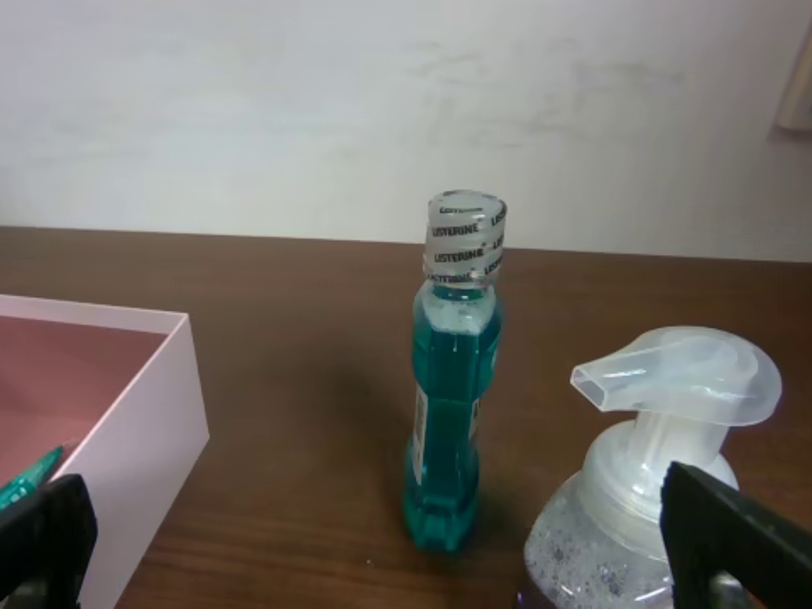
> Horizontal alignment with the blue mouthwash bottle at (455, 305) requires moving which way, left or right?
I'm going with right.
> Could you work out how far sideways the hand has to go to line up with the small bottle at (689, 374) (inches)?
Probably 3 in to the right.
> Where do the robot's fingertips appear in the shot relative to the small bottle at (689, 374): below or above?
The robot's fingertips appear below the small bottle at (689, 374) in the shot.
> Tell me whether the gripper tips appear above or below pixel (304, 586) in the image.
In the image, the gripper tips are above pixel (304, 586).
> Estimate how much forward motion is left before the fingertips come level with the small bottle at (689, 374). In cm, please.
Still 5 cm.
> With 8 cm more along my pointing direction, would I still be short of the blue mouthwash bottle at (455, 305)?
Yes
